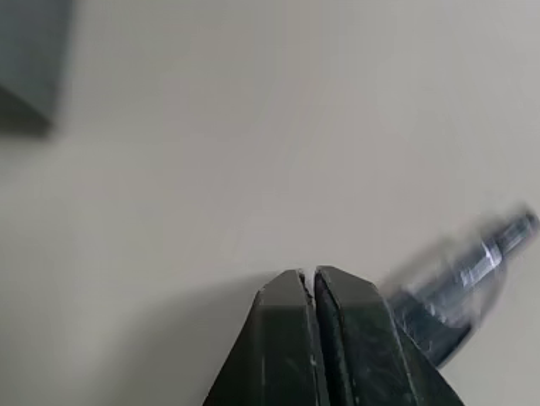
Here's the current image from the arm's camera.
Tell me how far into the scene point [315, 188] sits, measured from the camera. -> 0.112 meters
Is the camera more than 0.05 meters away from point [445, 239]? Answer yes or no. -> yes
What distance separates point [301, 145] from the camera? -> 0.114 meters
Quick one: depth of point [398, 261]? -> 0.109 meters
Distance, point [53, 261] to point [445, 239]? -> 0.077 meters
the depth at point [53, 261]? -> 0.108 meters
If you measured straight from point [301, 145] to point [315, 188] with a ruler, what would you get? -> 0.009 meters
